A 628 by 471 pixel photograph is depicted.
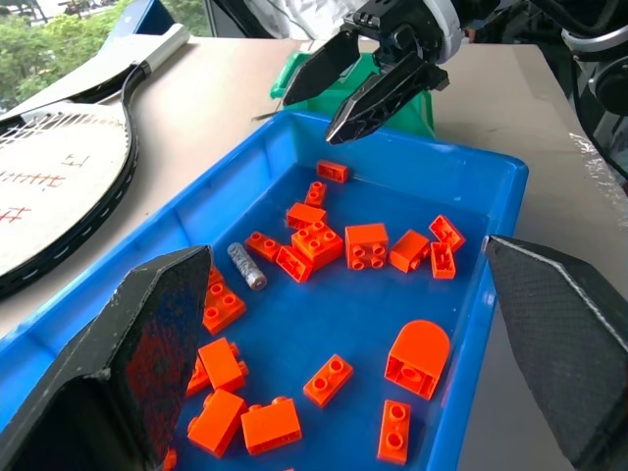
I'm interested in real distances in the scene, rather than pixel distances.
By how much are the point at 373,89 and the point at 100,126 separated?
386mm

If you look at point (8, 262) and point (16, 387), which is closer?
point (16, 387)

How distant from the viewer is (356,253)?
28.1 cm

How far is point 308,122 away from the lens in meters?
0.35

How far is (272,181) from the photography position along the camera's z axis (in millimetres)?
366

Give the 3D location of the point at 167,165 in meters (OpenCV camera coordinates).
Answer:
(-0.161, -0.080, 0.413)

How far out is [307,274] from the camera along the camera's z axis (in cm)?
28.5

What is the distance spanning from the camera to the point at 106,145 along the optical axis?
0.43m

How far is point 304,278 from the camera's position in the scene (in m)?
0.28

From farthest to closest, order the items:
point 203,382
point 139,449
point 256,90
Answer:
1. point 256,90
2. point 203,382
3. point 139,449

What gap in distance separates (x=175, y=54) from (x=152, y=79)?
0.328ft

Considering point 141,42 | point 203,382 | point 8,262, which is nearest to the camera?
point 203,382

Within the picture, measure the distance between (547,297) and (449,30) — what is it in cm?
23.0

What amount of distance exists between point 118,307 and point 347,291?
223 mm

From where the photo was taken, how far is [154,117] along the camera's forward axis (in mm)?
493

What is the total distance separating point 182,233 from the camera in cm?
28.4

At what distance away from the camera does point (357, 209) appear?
0.34 meters

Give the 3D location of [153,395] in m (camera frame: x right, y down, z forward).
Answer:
(-0.028, 0.027, 0.065)

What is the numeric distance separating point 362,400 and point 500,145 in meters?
0.32

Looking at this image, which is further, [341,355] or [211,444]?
[341,355]

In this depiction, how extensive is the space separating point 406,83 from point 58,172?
1.227 feet

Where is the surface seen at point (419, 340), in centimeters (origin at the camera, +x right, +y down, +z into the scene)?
(5.8, 5.7, 21.8)

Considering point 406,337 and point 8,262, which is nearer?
point 406,337
